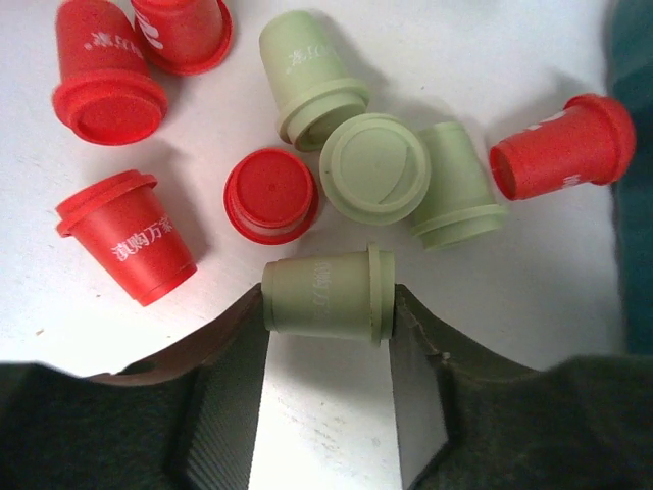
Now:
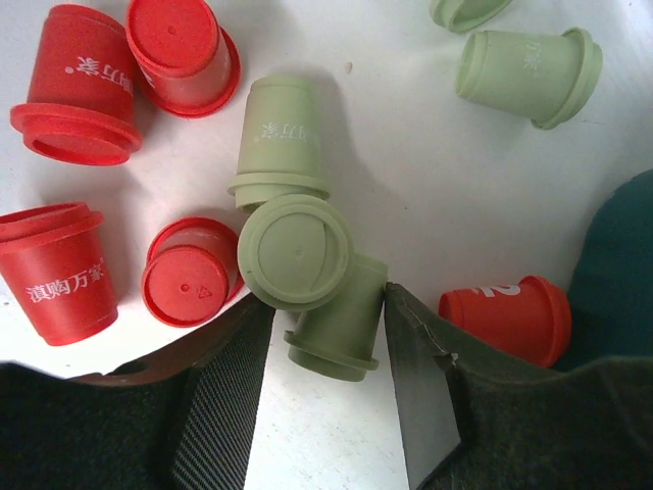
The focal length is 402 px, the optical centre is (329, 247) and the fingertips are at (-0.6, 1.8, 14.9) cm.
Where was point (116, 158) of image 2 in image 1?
[150, 124]
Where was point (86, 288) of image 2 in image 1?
[161, 240]
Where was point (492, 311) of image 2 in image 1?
[547, 145]
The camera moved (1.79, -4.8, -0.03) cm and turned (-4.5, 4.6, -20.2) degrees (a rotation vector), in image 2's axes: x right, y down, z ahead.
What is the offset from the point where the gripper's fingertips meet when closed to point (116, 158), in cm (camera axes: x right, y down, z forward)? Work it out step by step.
Match in image 1: (150, 124)
Lens distortion: small
With the camera's turn undone = (150, 124) rotated by (4.5, -4.6, 20.2) degrees = (168, 19)
Parallax in y = 19 − 158 = -139 px
Pixels from centre = 19 − 247 = -228 px
Depth = (focal length × move down − pixels from centre × move ahead) ÷ parallax = (402 × (-4.8) − (-228) × (-0.03)) ÷ (-139) = (-1929.6 − 6.84) ÷ (-139) = -1936.44 ÷ (-139) = 13.9 cm
Right of the camera = (x − centre x) × depth ÷ focal length = (116 − 329) × 13.9 ÷ 402 = -7.4 cm
Down from the camera = (y − centre y) × depth ÷ focal length = (158 − 247) × 13.9 ÷ 402 = -3.1 cm
Offset = (right, down, depth) − fingertips = (-7.4, -3.1, 13.9) − (-0.6, 1.8, 14.9) = (-6.8, -4.9, -1.0) cm
Would closing now pinch that exact spot? no
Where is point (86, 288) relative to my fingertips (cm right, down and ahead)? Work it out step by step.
Match in image 1: (161, 240)
Lens distortion: small
With the camera's turn undone = (161, 240) rotated by (4.5, -4.6, 20.2) degrees = (140, 142)
Parallax in y = 142 − 288 = -146 px
Pixels from centre = 142 − 247 = -105 px
Depth = (focal length × move down − pixels from centre × move ahead) ÷ parallax = (402 × (-4.8) − (-105) × (-0.03)) ÷ (-146) = (-1929.6 − 3.15) ÷ (-146) = -1932.75 ÷ (-146) = 13.2 cm
Right of the camera = (x − centre x) × depth ÷ focal length = (86 − 329) × 13.2 ÷ 402 = -8.0 cm
Down from the camera = (y − centre y) × depth ÷ focal length = (288 − 247) × 13.2 ÷ 402 = 1.3 cm
Offset = (right, down, depth) − fingertips = (-8.0, 1.3, 13.2) − (-0.6, 1.8, 14.9) = (-7.4, -0.5, -1.7) cm
Would closing now pinch that exact spot? no
